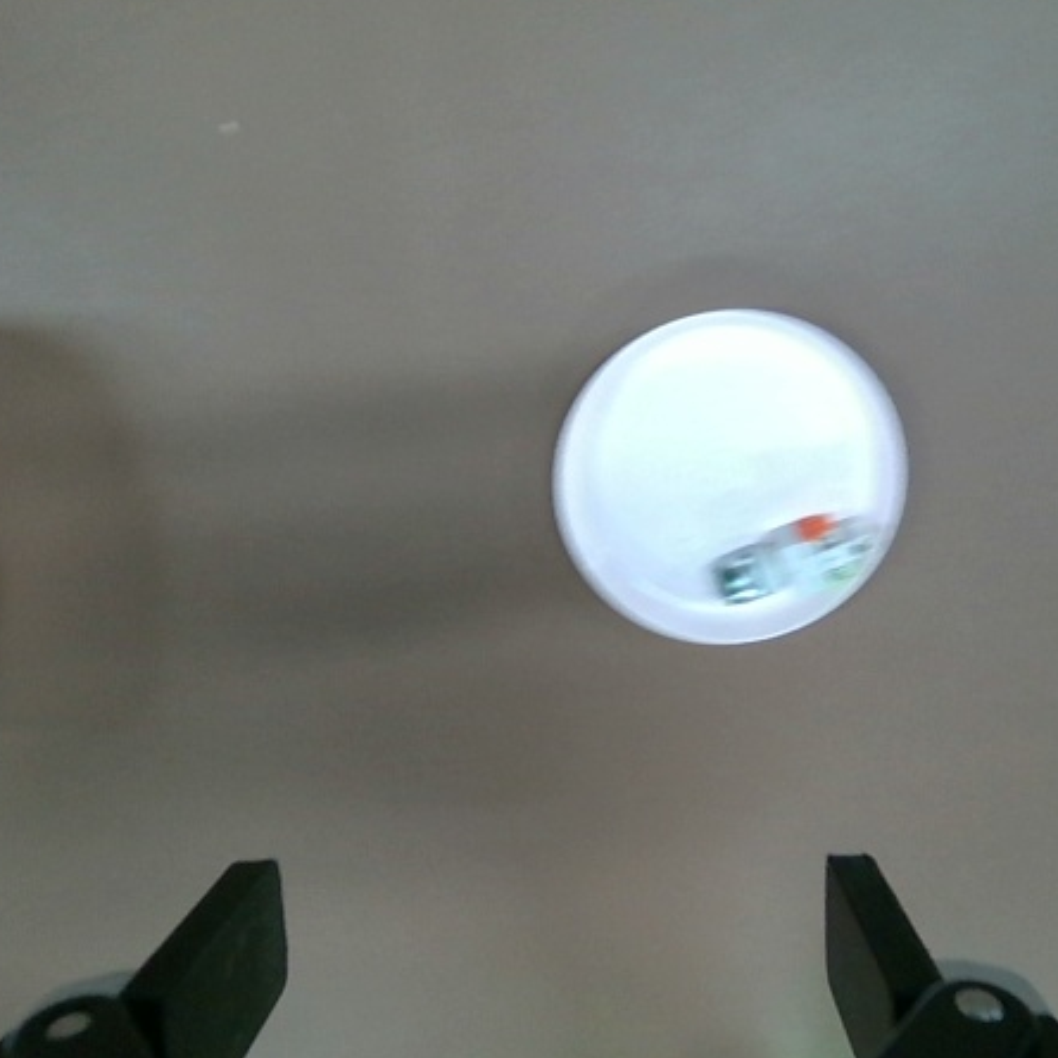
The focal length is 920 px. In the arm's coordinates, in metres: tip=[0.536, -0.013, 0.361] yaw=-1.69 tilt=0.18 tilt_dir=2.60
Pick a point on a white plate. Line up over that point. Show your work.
White plate: pixel (671, 441)
Where the gripper would land: (637, 465)
Offset right in the image ~ 0.019 m
Offset up in the image ~ 0.013 m
Image right, in the arm's axes = (cos(yaw), sin(yaw)) = (cos(-1.69), sin(-1.69)) = (-0.119, -0.993)
Image up, in the arm's axes = (-sin(yaw), cos(yaw)) = (0.993, -0.119)
Move = offset right * image right + offset up * image up = 0.019 * (-0.119, -0.993) + 0.013 * (0.993, -0.119) = (0.011, -0.020) m
New position = tip + move = (0.536, -0.013) + (0.011, -0.020) = (0.547, -0.033) m
Length of the move = sqrt(0.011**2 + (-0.020)**2) = 0.023 m
Already lined up (within 0.02 m)? 0.023 >= 0.02, so no
